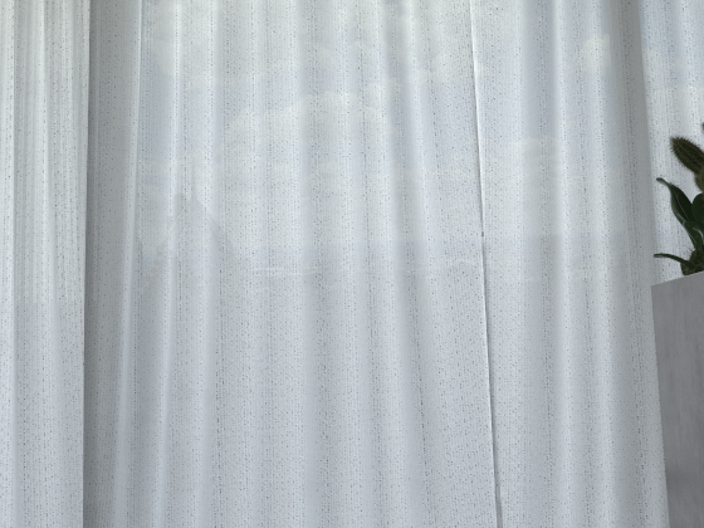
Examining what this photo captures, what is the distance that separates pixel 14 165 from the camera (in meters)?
3.19

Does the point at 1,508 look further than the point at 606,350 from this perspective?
Yes

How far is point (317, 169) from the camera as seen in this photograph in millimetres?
3017

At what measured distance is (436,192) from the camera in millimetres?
2997

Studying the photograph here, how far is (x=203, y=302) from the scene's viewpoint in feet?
10.3

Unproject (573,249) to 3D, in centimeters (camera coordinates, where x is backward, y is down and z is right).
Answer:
(-296, -4, 59)

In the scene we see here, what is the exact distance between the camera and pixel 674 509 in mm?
2066

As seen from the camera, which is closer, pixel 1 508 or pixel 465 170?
pixel 465 170

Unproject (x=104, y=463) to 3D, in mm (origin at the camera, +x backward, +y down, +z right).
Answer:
(-3139, 531, -665)

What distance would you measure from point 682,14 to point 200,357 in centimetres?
163

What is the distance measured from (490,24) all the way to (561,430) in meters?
1.10

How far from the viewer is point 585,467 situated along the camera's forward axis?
290 cm

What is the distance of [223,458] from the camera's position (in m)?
3.04

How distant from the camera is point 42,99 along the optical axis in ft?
10.7

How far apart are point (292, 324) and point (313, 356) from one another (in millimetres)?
122

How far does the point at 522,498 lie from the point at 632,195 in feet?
2.74

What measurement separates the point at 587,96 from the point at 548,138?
6.8 inches

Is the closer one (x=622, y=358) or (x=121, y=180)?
(x=622, y=358)

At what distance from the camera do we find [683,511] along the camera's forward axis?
193 cm

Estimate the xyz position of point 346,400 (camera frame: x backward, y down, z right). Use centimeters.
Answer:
(-304, 36, -1)

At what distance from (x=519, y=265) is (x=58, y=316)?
1.29 m
